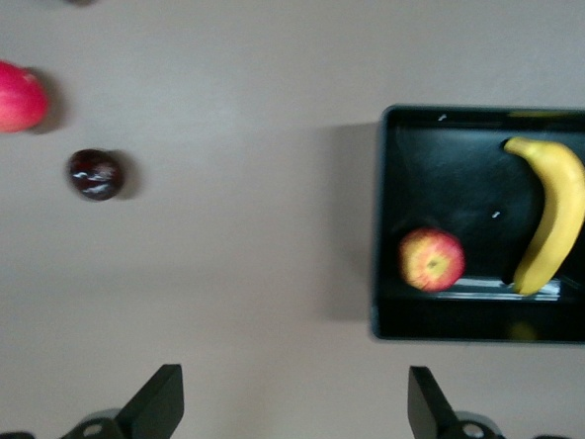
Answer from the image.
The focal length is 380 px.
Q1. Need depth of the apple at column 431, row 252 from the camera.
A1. Approximately 42.2cm.

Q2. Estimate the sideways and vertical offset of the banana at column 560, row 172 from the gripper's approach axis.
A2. Right: 27.0cm, up: 11.5cm.

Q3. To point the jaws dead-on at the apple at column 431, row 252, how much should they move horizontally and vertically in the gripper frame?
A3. Right: 13.3cm, up: 2.7cm.

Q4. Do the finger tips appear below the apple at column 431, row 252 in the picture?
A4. Yes.

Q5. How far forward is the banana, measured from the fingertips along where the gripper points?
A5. Approximately 25.6cm.

